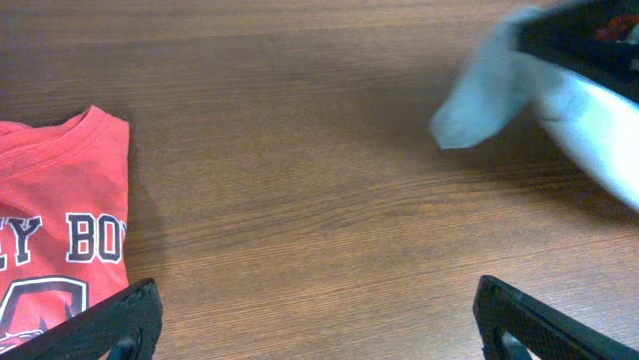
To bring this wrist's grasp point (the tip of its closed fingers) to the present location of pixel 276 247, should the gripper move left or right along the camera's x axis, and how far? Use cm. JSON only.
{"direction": "left", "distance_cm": 4.4}

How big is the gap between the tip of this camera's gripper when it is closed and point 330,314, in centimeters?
23.4

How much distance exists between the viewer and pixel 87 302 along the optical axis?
0.244m

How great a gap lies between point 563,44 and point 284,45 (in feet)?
1.059

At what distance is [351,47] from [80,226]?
36.8cm

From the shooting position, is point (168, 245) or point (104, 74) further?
point (104, 74)

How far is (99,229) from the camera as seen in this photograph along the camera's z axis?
0.274 m

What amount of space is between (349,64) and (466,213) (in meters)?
0.235

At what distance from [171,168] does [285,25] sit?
245mm

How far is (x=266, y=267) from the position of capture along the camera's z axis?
1.044 ft

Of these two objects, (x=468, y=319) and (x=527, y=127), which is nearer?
(x=468, y=319)

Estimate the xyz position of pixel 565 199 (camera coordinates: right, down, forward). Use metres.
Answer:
(0.295, 0.022, 0.386)

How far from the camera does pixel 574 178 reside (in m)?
0.400

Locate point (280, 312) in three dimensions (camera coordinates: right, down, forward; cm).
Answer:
(-3.8, 12.4, 30.5)

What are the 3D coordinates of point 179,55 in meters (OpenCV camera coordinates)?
(-0.175, -0.155, 0.400)

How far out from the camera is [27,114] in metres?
0.349

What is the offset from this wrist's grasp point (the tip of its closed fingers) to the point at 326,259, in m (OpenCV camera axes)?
(0.008, 0.045, 0.233)

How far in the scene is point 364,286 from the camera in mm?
322

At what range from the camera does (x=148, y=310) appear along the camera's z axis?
8.9 centimetres

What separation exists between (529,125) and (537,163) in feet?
0.181

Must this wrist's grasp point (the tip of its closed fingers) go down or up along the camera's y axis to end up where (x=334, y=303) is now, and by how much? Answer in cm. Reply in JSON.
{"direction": "down", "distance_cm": 8.5}

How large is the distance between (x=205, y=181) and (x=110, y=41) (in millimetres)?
227

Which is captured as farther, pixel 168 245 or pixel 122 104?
pixel 122 104

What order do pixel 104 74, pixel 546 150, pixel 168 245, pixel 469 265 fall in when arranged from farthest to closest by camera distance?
pixel 546 150 → pixel 104 74 → pixel 469 265 → pixel 168 245

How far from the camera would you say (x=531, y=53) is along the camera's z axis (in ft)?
0.633

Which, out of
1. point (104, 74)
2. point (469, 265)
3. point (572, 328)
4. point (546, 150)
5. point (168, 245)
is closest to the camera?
point (572, 328)

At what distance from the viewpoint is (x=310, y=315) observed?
0.306m
